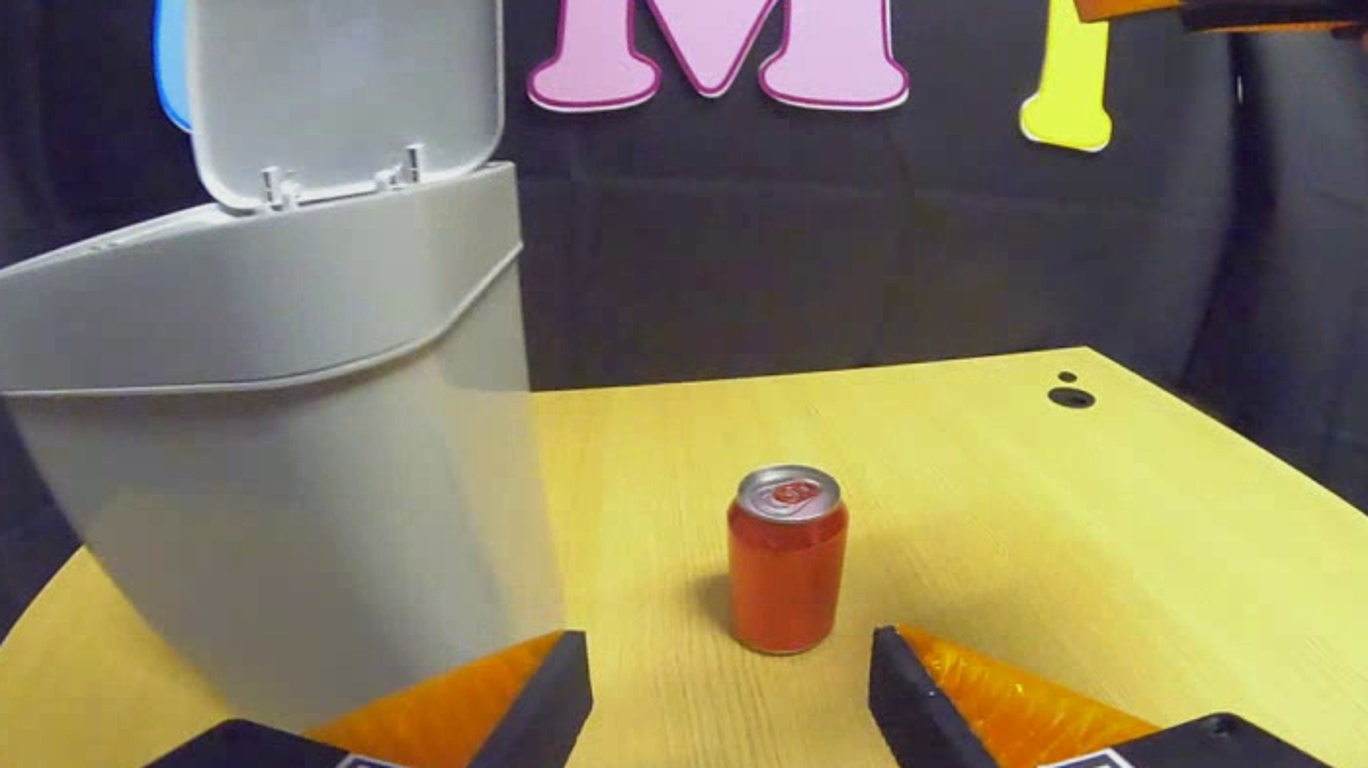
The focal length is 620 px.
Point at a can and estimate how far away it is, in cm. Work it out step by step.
Pixel: (782, 511)
Endpoints: (729, 559), (843, 559)
Size in the image = 843 − 729 = 114 px
True size ≈ 5.9 cm
Distance from the camera = focal length × true size / size in the image = 620 × 5.9 / 114 = 32.1 cm
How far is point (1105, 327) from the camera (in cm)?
78.1
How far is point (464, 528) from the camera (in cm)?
18.9
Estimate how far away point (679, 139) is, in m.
0.544
